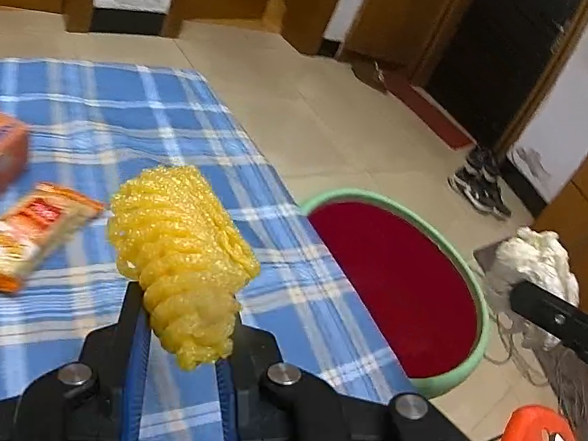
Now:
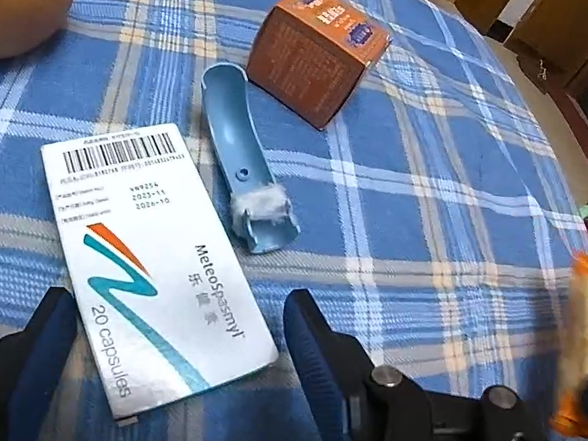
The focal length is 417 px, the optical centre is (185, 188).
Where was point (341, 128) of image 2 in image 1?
[9, 195]
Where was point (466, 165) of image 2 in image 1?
hidden
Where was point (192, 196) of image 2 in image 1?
out of view
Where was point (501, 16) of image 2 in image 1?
[327, 34]
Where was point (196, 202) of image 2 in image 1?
out of view
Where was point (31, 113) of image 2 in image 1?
out of view
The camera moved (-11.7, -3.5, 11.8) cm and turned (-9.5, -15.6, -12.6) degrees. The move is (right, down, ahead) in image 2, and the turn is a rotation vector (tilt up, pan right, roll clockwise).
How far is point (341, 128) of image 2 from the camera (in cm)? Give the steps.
Match in image 1: (9, 195)
Lens distortion: too large to triangulate
Estimated depth ~ 19.2 cm
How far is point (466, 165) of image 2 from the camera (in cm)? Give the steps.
Match in image 1: hidden, so can't triangulate
Estimated depth ~ 20.2 cm
